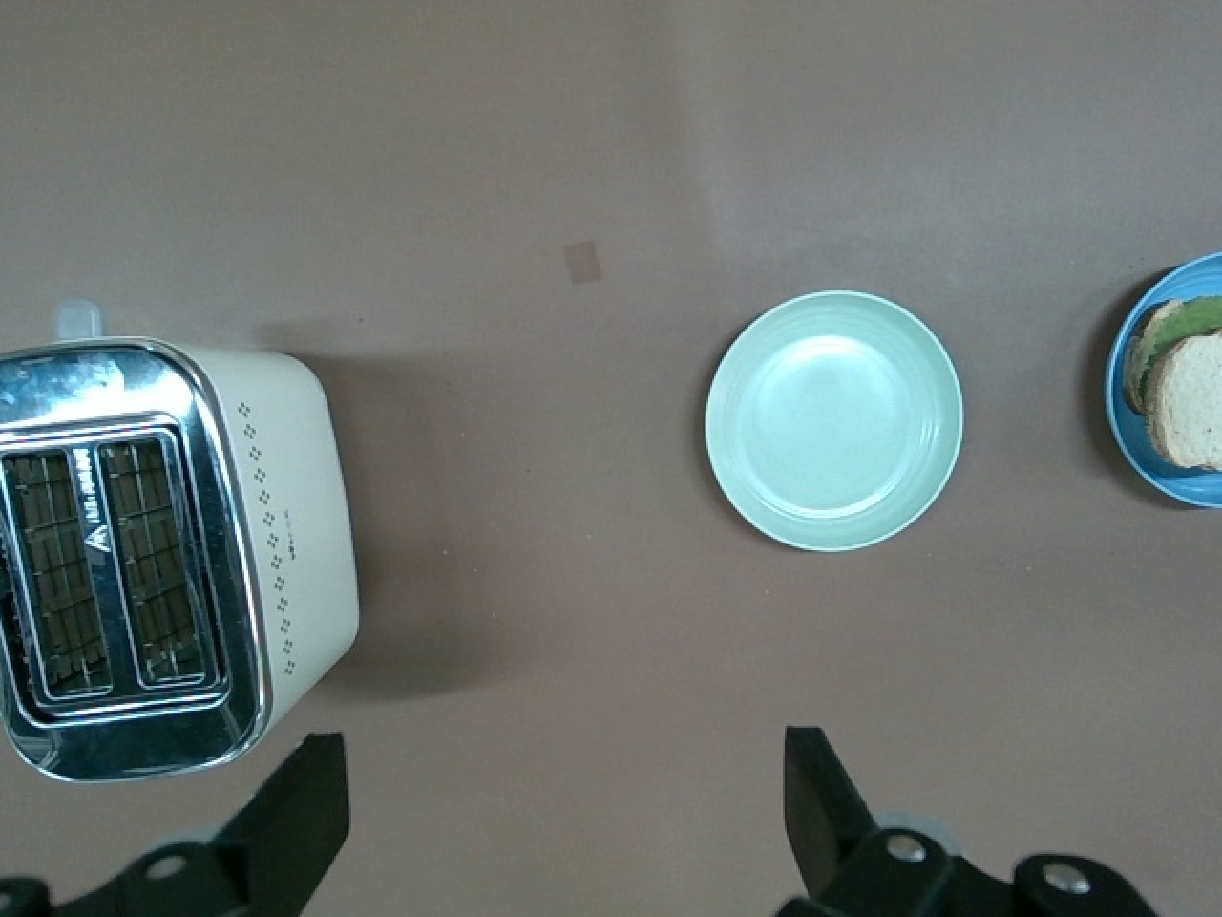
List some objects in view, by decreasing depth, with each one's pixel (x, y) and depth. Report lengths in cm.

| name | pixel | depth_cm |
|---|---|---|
| mint green plate | [835, 419] | 57.8 |
| sandwich | [1173, 363] | 53.1 |
| white toaster | [178, 570] | 43.6 |

